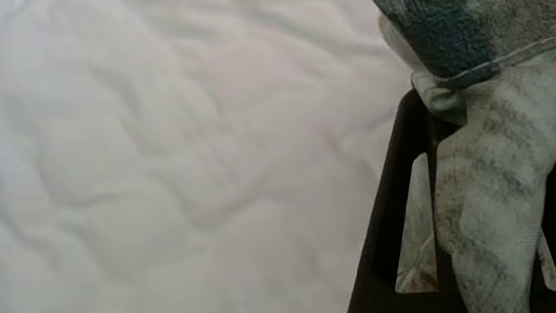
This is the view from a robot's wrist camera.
- From where the camera stands, is the surface at x=70, y=33 or the surface at x=242, y=196 closer?
- Going with the surface at x=242, y=196.
- Find the depth of the surface at x=269, y=105.
- I'd say 492mm.
- Tell me the distance from the viewpoint to the surface at x=349, y=222.
- Looks like 441mm.
